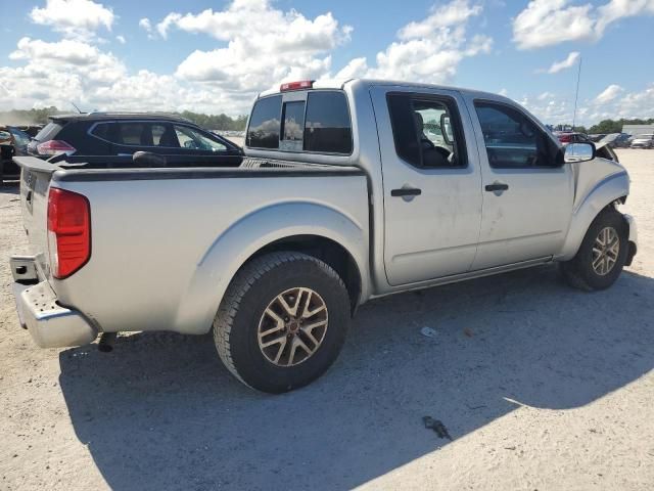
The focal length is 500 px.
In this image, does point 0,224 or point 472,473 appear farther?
point 0,224

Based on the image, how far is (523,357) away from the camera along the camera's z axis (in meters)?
3.60

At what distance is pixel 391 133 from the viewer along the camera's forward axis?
3441 millimetres

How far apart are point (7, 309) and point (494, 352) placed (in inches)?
159

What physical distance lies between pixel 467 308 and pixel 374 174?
74.5 inches

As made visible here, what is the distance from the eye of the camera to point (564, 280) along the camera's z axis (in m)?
5.14

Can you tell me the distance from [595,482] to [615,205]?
347 centimetres

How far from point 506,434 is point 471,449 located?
264mm

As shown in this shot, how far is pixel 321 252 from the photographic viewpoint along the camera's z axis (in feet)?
11.3

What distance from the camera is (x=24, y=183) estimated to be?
127 inches

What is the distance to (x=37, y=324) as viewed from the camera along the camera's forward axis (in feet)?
8.03

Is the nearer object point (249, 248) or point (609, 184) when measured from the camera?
point (249, 248)

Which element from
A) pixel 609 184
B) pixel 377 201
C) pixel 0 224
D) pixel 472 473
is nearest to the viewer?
pixel 472 473

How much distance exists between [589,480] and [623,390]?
106cm

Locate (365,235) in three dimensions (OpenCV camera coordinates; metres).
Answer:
(0.25, -0.06, 3.29)

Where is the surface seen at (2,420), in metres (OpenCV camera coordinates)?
(-1.79, 0.97, 2.76)

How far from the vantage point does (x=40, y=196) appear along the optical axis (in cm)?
275

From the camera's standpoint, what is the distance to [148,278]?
2.59 m

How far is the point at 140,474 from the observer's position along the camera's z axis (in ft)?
7.73

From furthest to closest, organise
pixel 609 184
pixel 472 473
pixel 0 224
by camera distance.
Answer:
1. pixel 0 224
2. pixel 609 184
3. pixel 472 473

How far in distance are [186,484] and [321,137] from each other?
2.47 metres

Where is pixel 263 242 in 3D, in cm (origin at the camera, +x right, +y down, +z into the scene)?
(-37, -1, 286)

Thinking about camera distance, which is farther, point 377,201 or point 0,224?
point 0,224
